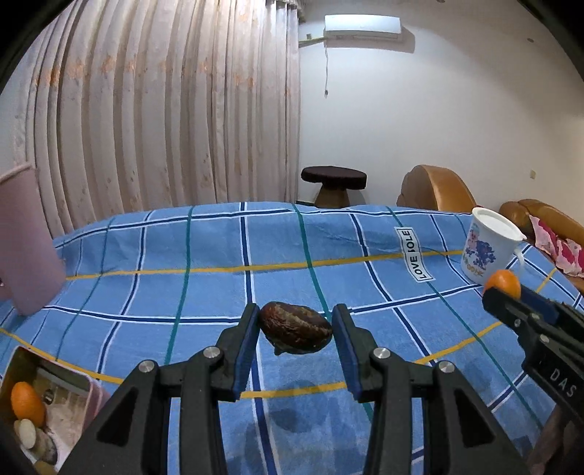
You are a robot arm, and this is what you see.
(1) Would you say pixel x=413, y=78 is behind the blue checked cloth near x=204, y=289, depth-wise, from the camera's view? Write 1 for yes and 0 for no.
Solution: 1
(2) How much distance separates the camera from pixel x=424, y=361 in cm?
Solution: 16.1cm
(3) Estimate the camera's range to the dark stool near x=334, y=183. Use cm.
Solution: 192.7cm
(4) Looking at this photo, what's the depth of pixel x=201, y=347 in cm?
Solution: 17.5cm
